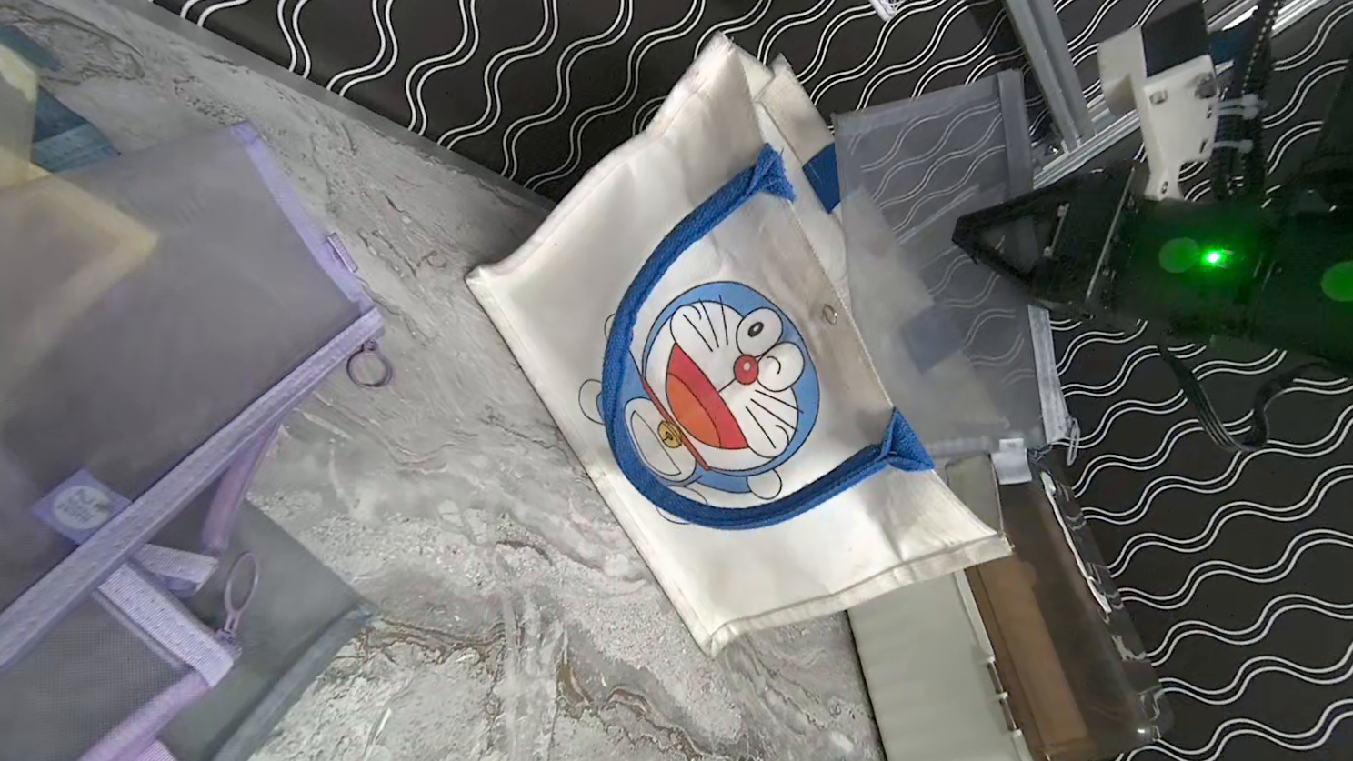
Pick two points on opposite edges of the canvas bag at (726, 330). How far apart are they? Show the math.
Actual span ≈ 29.9 cm
Edge pixels: (614, 152), (889, 589)
Apparent span = √((889 - 614)² + (589 - 152)²) = 516 px
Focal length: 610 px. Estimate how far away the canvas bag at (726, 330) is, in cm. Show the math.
Depth = focal length × actual span / apparent span = 610 × 29.9 / 516 = 35.3 cm
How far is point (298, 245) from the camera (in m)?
0.316
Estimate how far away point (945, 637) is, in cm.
49.1
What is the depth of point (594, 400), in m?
0.412
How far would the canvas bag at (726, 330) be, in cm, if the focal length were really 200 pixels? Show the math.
Depth = focal length × actual span / apparent span = 200 × 29.9 / 516 = 11.6 cm
